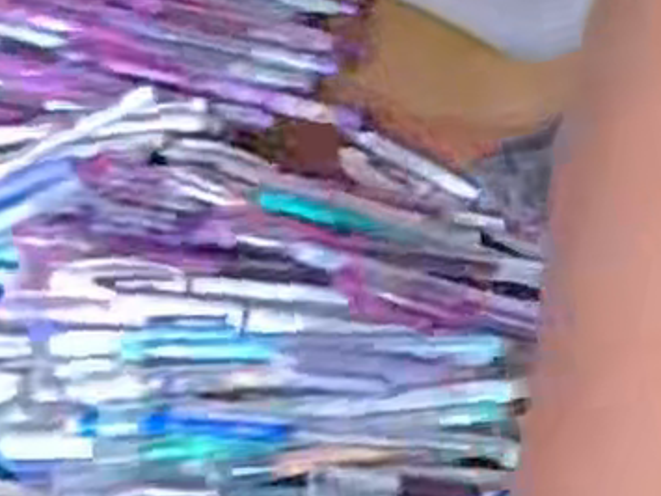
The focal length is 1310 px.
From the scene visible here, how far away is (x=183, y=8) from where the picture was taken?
623 millimetres

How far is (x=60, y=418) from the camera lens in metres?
0.50

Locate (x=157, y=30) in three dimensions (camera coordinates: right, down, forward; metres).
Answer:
(-0.080, -0.100, 0.608)

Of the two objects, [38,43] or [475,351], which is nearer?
[475,351]

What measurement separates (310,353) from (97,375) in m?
0.08

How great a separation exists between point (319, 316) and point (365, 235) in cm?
4.3

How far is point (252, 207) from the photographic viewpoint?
0.53 metres

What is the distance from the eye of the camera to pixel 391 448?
1.621 ft

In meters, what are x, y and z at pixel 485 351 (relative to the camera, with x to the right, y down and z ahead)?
(0.060, 0.040, 0.507)

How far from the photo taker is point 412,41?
62.8 cm

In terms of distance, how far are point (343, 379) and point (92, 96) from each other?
0.18 metres

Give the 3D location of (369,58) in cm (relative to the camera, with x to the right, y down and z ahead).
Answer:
(1.8, -9.0, 62.0)

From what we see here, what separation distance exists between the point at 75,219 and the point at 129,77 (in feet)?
0.31

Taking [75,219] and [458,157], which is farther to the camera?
[458,157]

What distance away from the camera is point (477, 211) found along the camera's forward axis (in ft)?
1.86

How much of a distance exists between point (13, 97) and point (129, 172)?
79mm

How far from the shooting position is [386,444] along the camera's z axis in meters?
0.49

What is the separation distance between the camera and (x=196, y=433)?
1.583 feet

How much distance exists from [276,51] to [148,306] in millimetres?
165

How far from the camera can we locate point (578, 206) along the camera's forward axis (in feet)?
0.94

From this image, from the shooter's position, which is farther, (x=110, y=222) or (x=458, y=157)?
(x=458, y=157)
